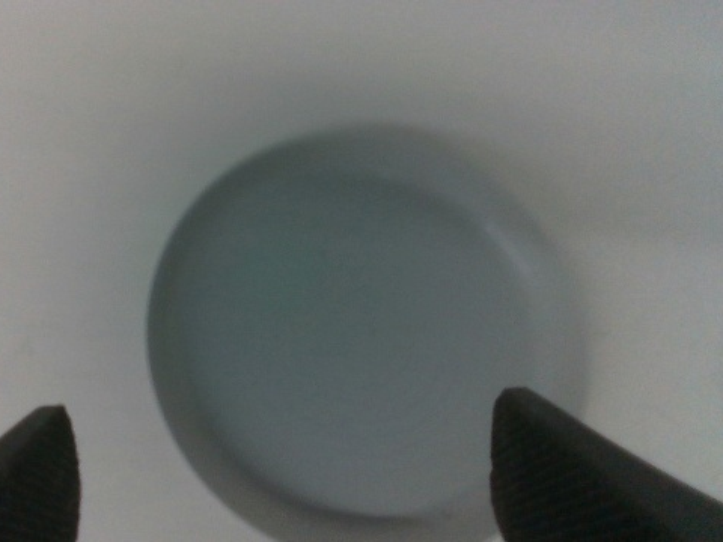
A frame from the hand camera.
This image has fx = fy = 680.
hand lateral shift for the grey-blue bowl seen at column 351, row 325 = right by 3.3 centimeters
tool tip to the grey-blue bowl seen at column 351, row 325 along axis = 17.0 centimeters
